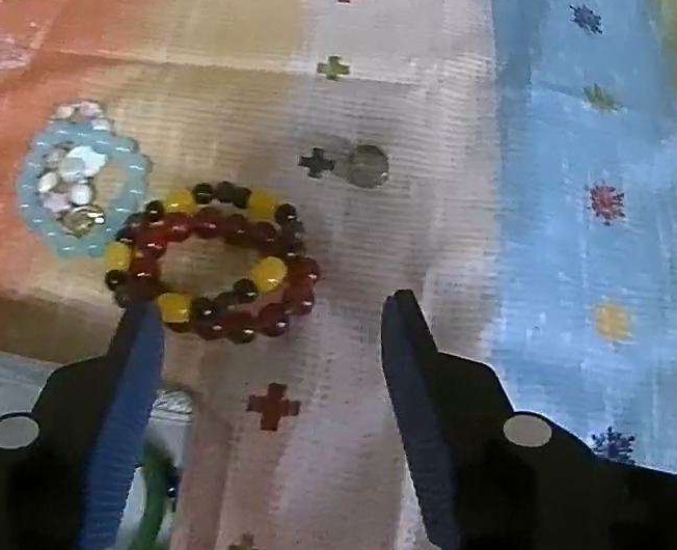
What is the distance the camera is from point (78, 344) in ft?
0.820

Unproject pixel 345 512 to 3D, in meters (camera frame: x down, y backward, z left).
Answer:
(0.089, -0.228, -0.004)

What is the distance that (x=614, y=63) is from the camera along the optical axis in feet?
1.046

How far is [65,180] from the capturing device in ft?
0.913

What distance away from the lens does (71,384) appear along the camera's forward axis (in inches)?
3.56

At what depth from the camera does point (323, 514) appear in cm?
22.7

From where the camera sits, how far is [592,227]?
28.1cm

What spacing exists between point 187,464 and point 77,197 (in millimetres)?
156

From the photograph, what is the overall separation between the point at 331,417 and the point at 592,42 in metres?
0.248

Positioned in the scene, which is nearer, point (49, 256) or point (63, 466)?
point (63, 466)

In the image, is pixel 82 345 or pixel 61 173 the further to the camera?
pixel 61 173

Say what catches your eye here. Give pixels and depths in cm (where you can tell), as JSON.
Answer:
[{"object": "cloth", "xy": [646, 106], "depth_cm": 30.9}, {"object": "bangle", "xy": [143, 521]}]

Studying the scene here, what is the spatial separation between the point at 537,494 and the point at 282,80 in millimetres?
270

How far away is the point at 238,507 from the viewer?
227 mm

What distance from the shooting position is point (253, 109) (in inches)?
11.78

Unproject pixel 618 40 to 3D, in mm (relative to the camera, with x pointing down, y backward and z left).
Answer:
(-128, -326, -165)

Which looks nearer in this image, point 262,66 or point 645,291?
point 645,291

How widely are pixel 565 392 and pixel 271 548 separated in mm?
130
